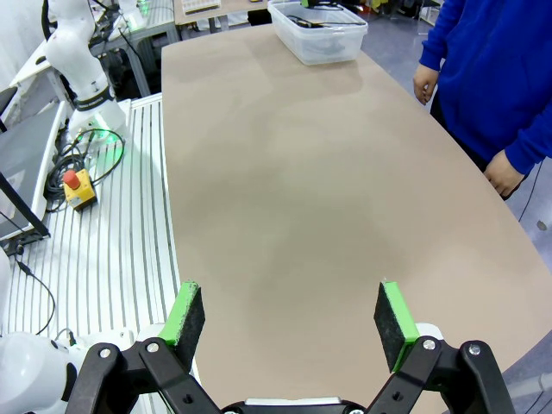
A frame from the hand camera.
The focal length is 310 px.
How far into the scene is pixel <294, 287>, counting from the camera?
Depth: 42.6 cm.
What is the depth separation between the bin seen at <318, 39> and pixel <391, 41>, the farther of the two?
220.4 cm farther.
From the camera's viewpoint, is pixel <402, 321> closer in than pixel <285, 197>?
Yes.
How much distance lies between pixel <279, 28> and pixel <402, 321>, point to point?
Estimated: 94.7 cm.
